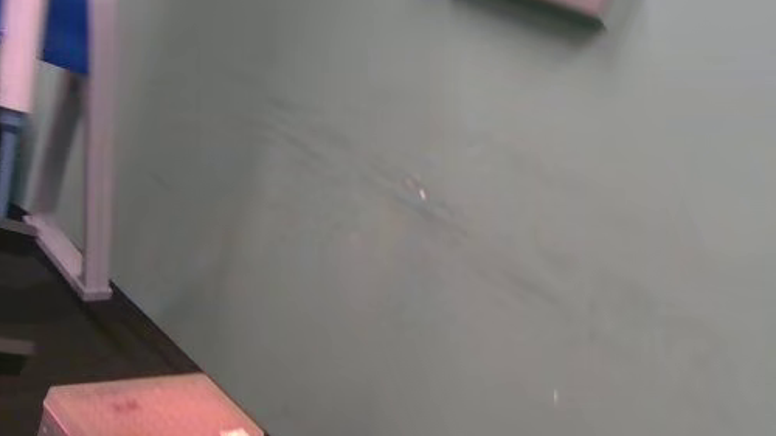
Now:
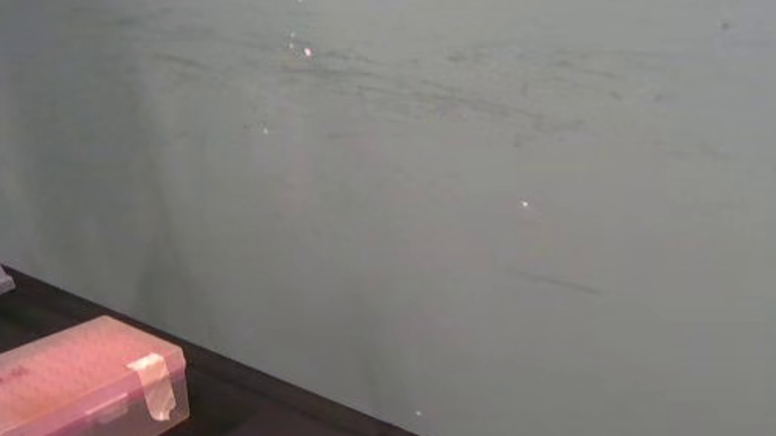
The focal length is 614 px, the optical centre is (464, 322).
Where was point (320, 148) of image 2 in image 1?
[396, 270]
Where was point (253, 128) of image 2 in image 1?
[345, 229]
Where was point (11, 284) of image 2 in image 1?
[108, 295]
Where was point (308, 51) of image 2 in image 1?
[422, 194]
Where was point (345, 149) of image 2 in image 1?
[417, 281]
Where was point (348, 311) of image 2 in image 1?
[355, 413]
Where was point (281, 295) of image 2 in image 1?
[299, 374]
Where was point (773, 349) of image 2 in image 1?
out of view
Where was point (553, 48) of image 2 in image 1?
[627, 283]
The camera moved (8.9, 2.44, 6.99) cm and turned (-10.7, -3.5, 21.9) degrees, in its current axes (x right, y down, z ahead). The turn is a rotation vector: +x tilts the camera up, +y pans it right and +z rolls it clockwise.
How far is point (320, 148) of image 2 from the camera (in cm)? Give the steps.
Same point in image 1: (396, 270)
Lens distortion: small
Without the rotation = (396, 270) rotated by (10.7, 3.5, -21.9) degrees = (395, 178)
Parallax in x = 395 - 320 = 75 px
Pixels from centre = 395 - 464 = -69 px
Depth = (focal length * move right - pixels from centre * move ahead) / parallax = (614 * 8.9 - (-69) * 6.99) / 75 = (5464.6 - (-482.31)) / 75 = 5946.91 / 75 = 79.3 cm
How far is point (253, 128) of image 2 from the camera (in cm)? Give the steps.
Same point in image 1: (345, 229)
Lens distortion: small
Without the rotation = (345, 229) rotated by (10.7, 3.5, -21.9) degrees = (330, 158)
Parallax in x = 330 - 253 = 77 px
Pixels from centre = 330 - 464 = -134 px
Depth = (focal length * move right - pixels from centre * move ahead) / parallax = (614 * 8.9 - (-134) * 6.99) / 77 = (5464.6 - (-936.66)) / 77 = 6401.26 / 77 = 83.1 cm
